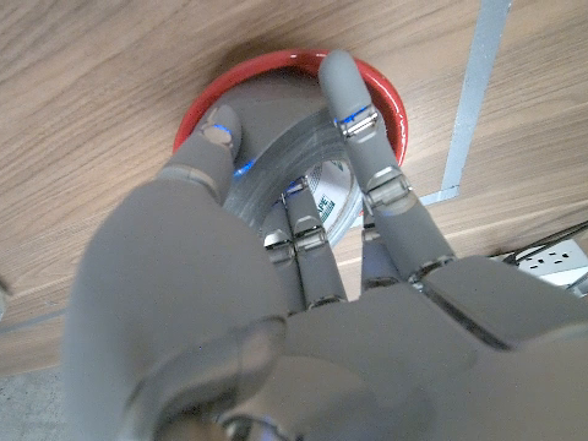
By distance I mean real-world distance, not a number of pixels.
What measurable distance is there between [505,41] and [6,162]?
0.394m

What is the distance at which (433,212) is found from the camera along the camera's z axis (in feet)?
1.191

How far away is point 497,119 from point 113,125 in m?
0.325

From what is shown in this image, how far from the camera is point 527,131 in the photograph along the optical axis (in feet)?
0.929

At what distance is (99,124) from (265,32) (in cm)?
14.0

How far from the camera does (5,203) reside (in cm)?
23.7

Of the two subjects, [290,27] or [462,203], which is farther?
[462,203]

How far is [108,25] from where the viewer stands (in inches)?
6.11

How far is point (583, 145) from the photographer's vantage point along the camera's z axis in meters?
0.311

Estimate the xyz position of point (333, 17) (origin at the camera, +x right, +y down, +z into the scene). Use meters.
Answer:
(0.023, -0.115, 0.179)

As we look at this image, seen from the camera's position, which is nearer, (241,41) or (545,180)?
(241,41)

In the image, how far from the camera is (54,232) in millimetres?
279

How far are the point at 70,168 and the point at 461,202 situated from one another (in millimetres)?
420

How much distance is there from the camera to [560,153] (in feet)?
1.031

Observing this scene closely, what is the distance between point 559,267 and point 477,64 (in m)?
0.391

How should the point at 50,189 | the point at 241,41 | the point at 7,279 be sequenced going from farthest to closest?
the point at 7,279 → the point at 50,189 → the point at 241,41

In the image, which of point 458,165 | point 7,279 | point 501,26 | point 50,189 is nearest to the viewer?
point 501,26

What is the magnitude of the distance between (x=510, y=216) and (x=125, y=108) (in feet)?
1.519

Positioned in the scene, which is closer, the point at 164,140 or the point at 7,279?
the point at 164,140

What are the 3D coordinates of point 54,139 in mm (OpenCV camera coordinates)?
(-193, -60, 200)

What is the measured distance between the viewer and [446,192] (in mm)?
337

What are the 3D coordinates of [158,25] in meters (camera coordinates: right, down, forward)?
(-0.083, -0.109, 0.161)

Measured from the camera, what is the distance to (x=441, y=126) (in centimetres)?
26.1
